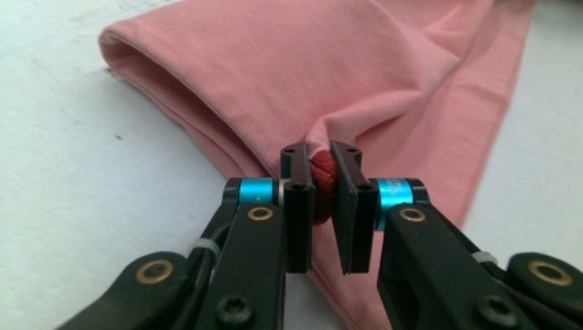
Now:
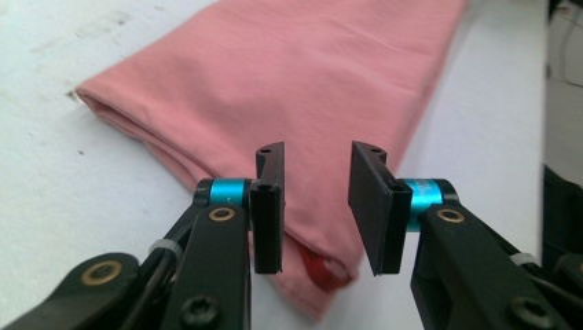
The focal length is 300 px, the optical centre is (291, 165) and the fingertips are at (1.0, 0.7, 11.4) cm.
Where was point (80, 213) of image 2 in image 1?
[114, 210]
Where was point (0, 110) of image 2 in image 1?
[33, 80]
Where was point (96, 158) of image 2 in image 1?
[136, 145]
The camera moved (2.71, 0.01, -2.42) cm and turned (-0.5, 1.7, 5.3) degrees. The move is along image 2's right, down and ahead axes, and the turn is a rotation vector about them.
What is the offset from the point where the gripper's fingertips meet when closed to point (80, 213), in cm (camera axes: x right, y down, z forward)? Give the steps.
In image 1: (114, 210)
Lens distortion: small
With the camera's turn undone = (114, 210) rotated by (0.5, -1.7, -5.3) degrees = (107, 225)
Shift in x = 107 - 80 = 27 px
Pixels from centre = 107 - 291 = -184 px
Depth = (focal length * move right - pixels from centre * move ahead) / shift = (300 * 2.71 - (-184) * (-2.42)) / 27 = (813 - 445.28) / 27 = 367.72 / 27 = 13.6 cm
Right of the camera = (x - centre x) * depth / focal length = (80 - 291) * 13.6 / 300 = -9.6 cm
Down from the camera = (y - centre y) * depth / focal length = (213 - 165) * 13.6 / 300 = 2.2 cm
From the fingertips = (right, down, depth) - fingertips = (-9.6, 2.2, 13.6) - (1.0, 0.7, 11.4) = (-10.6, 1.5, 2.2) cm
Between the fingers? no
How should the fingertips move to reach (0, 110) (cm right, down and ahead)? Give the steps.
In image 1: (33, 80)
Lens distortion: small
With the camera's turn undone = (33, 80) rotated by (0.5, -1.7, -5.3) degrees = (9, 100)
Shift in y = 100 - 110 = -10 px
Pixels from centre = 100 - 165 = -65 px
Depth = (focal length * move down - pixels from centre * move ahead) / shift = (300 * 0.01 - (-65) * (-2.42)) / (-10) = (3 - 157.3) / (-10) = -154.3 / (-10) = 15.4 cm
Right of the camera: about -15.1 cm
Down from the camera: about -2.8 cm
From the fingertips = (right, down, depth) - fingertips = (-15.1, -2.8, 15.4) - (1.0, 0.7, 11.4) = (-16.1, -3.5, 4.0) cm
Between the fingers? no
